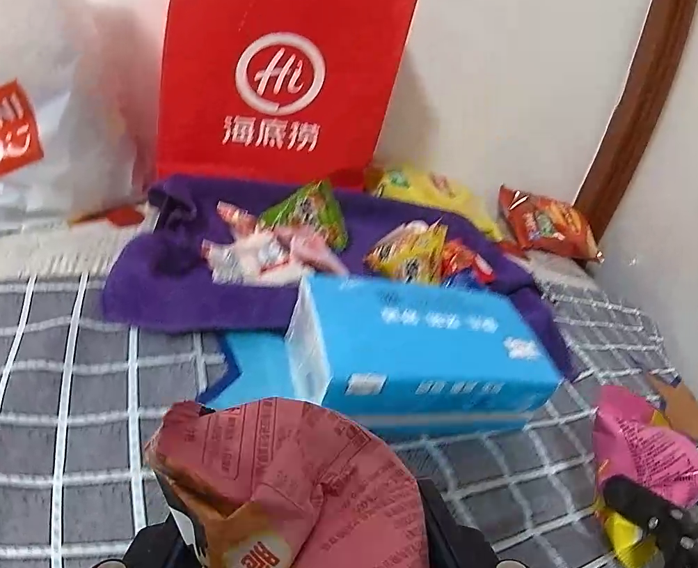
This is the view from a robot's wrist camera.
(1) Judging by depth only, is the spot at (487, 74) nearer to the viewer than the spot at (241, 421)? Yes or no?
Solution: No
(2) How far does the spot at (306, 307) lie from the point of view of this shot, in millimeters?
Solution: 241 millimetres
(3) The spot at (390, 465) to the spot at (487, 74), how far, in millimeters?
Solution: 596 millimetres
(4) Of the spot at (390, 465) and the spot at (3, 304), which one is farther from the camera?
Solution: The spot at (3, 304)
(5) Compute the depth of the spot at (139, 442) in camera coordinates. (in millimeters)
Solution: 190 millimetres
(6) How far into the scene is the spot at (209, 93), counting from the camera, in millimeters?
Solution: 374 millimetres
